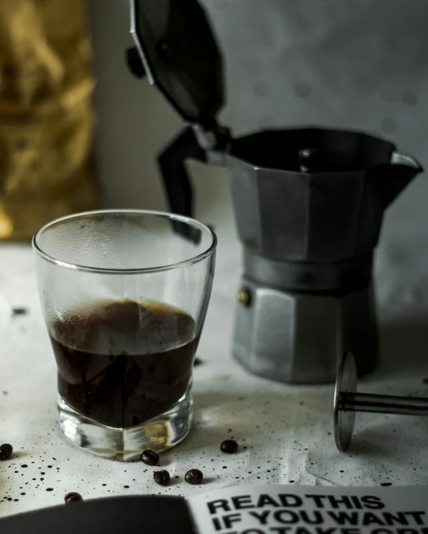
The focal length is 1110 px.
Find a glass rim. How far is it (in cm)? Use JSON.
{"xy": [126, 270], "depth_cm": 47.7}
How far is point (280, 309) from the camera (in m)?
0.586
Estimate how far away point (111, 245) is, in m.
0.550
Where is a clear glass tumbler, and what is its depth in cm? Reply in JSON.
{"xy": [125, 324], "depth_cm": 49.8}
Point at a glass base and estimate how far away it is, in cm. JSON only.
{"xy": [126, 438], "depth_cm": 51.5}
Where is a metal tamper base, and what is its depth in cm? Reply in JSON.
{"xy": [338, 406], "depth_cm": 50.3}
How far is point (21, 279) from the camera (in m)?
0.719
